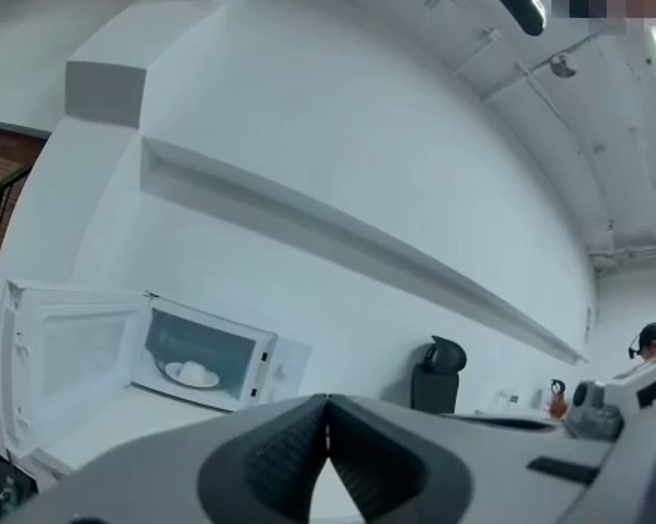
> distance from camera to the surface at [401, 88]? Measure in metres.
1.08
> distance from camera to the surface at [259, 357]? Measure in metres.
0.54
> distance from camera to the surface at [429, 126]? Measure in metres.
1.11
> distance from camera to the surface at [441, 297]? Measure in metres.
1.16
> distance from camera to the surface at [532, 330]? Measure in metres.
1.52
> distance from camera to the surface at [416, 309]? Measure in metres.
1.08
